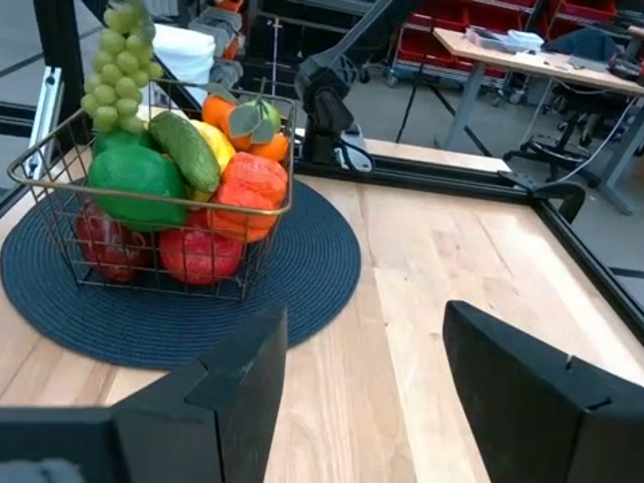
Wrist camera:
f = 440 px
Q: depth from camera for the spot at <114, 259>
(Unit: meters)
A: About 0.390 m.
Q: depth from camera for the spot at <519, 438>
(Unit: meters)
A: About 0.072 m.
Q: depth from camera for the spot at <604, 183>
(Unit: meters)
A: About 2.857 m.
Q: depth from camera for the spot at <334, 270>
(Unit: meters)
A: About 0.486 m.
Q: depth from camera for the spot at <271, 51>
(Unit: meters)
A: About 3.433 m.
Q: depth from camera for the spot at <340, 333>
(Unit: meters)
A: About 0.416 m.
